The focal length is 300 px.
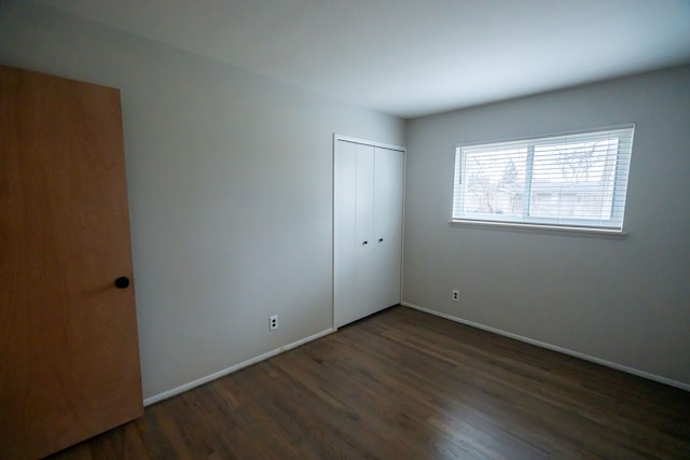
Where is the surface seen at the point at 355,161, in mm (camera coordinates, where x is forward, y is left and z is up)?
(3295, -114, 765)

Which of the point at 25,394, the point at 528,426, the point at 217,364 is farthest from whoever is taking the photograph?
the point at 217,364

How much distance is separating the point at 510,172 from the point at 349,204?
68.0 inches

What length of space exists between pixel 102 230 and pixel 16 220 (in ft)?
1.12

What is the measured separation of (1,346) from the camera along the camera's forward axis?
1.48 metres

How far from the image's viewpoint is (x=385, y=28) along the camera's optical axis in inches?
69.0

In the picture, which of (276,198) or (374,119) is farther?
(374,119)

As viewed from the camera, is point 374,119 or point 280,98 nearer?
point 280,98

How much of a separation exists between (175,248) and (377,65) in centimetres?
201

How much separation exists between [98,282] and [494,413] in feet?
8.72

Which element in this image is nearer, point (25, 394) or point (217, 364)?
point (25, 394)

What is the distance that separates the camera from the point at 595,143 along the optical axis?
2.59 meters

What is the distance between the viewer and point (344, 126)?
3.13m

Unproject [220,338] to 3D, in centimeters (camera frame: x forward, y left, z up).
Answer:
(239, 100, -88)

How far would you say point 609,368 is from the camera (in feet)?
8.42

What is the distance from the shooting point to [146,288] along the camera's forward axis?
201 cm

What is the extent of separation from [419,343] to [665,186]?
2.38 metres

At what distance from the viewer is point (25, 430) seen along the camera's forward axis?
1.57m

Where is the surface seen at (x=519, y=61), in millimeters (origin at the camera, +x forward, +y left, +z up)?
(2160, -1266, 1223)

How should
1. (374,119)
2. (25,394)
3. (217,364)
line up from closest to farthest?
(25,394) < (217,364) < (374,119)

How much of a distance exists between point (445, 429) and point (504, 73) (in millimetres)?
2641

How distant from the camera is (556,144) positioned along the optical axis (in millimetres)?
2793

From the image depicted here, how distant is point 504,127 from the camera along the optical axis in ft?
10.1
